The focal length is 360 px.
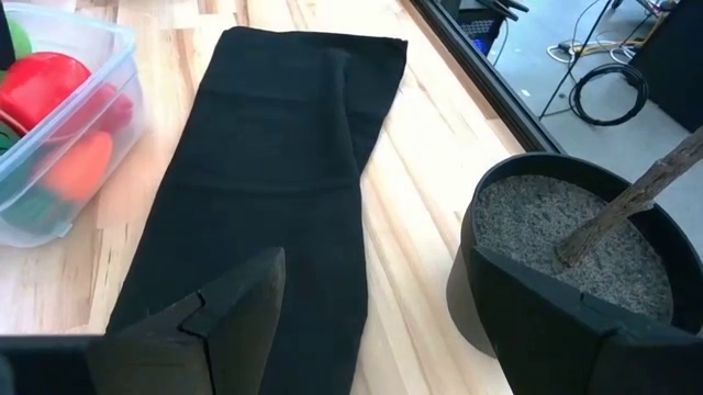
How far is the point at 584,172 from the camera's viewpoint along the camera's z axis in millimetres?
219

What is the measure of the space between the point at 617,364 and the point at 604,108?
6.933ft

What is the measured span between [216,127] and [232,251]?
0.426 feet

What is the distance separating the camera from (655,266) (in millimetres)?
195

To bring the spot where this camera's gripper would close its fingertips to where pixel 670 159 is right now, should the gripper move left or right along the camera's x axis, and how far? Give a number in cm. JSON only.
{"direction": "right", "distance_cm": 11.2}

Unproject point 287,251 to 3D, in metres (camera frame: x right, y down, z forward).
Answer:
(-0.045, 0.037, 0.260)

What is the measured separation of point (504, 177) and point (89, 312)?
0.277 m

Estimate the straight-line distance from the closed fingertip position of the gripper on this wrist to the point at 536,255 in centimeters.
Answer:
12.4

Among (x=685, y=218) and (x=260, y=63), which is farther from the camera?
(x=685, y=218)

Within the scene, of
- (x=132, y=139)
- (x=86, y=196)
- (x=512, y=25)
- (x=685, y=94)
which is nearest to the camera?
(x=86, y=196)

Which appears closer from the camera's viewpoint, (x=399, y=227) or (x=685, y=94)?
(x=399, y=227)

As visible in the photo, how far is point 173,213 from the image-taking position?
269 mm

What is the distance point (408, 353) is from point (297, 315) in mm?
77

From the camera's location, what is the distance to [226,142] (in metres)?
0.317

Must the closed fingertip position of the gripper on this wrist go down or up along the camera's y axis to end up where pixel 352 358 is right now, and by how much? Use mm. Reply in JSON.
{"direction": "down", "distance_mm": 81}

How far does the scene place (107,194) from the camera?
27.9 centimetres

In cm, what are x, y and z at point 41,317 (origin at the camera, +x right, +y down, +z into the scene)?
(-19.4, 7.4, 22.3)

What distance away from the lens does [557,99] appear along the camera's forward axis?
5.813 ft

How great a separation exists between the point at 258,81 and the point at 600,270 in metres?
0.332

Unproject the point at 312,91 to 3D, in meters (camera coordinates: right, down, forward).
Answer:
(-0.038, -0.113, 0.369)

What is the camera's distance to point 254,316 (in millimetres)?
80

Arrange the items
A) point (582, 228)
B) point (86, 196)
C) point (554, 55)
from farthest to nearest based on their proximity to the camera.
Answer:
1. point (554, 55)
2. point (86, 196)
3. point (582, 228)

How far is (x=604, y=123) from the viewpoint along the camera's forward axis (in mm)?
1641

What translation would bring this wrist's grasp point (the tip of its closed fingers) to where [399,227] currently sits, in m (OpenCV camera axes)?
(0.030, 0.003, 0.181)

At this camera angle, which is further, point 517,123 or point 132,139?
point 517,123

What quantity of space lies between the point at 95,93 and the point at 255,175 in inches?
4.82

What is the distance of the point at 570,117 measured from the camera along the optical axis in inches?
66.70
